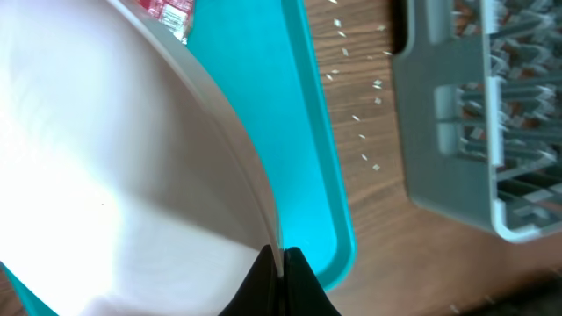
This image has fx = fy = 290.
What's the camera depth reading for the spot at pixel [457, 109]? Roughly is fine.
236 millimeters

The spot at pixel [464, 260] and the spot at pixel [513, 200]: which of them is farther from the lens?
the spot at pixel [464, 260]

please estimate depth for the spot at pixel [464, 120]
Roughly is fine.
232 millimeters

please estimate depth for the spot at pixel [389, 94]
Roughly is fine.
299 millimeters

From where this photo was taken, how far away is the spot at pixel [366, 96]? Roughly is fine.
293 millimeters

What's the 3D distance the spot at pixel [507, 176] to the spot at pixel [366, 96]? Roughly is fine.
194 millimeters

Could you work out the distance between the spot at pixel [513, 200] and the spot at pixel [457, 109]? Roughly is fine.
109 millimeters

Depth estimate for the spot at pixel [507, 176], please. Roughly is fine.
324 millimeters

